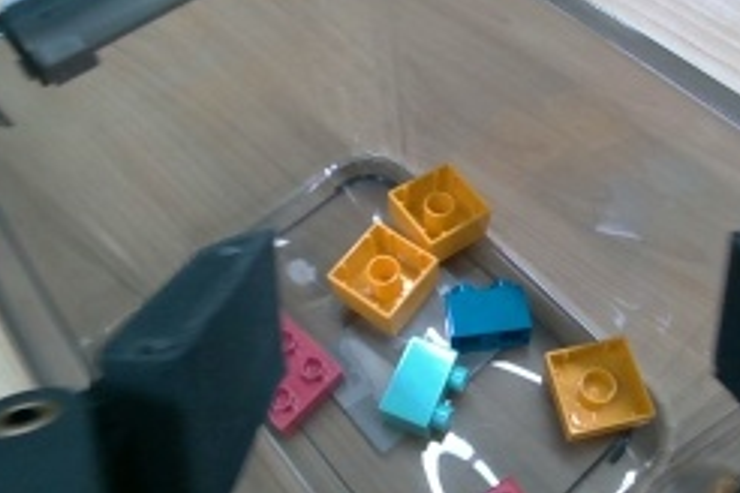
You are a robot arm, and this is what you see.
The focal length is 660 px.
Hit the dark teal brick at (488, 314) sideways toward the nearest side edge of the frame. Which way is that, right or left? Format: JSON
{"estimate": "right"}
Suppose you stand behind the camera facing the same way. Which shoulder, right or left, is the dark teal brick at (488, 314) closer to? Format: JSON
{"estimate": "right"}
